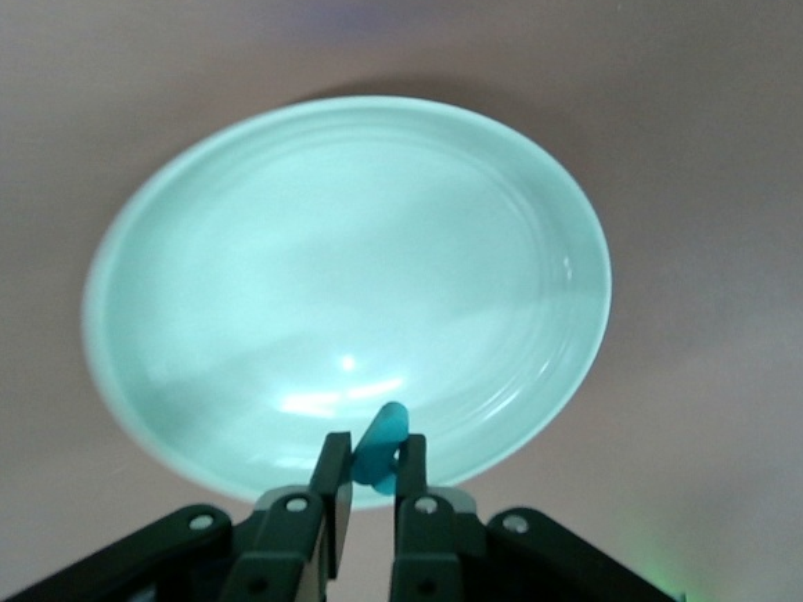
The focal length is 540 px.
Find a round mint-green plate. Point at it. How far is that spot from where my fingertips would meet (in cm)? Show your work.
Where the fingertips would meet: at (377, 466), depth ≈ 16.4 cm
Round mint-green plate: at (344, 256), depth ≈ 20.9 cm
Forward = object depth - fingertip depth = 20.9 - 16.4 = 4.5 cm
Right of the fingertips ≈ -1.6 cm
Down from the fingertips ≈ -6.6 cm
Straight-line distance = sqrt(forward^2 + right^2 + down^2) = sqrt(4.5^2 + (-1.6)^2 + (-6.6)^2) = 8.1 cm
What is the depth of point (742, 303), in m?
0.263
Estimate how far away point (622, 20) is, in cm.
18.1
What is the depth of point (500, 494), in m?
0.320
